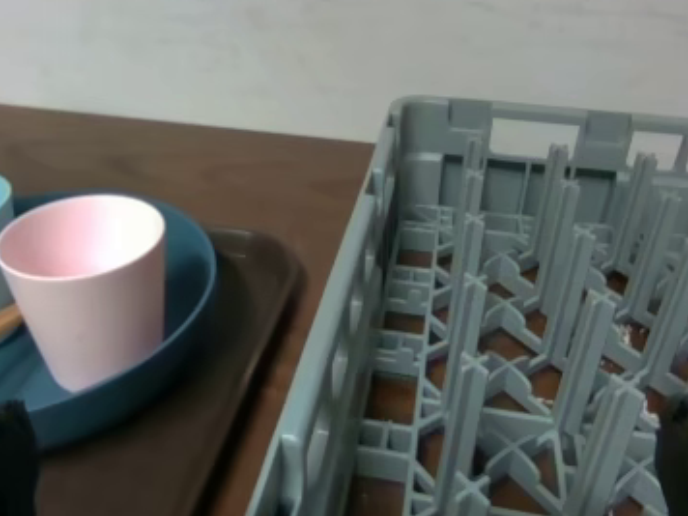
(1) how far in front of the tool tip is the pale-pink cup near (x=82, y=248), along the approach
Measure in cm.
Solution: 21.7 centimetres
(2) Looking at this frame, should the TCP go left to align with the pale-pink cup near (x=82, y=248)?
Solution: yes
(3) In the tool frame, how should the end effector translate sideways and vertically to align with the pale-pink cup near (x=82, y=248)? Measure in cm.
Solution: 13.1 centimetres to the left, then 7.5 centimetres down
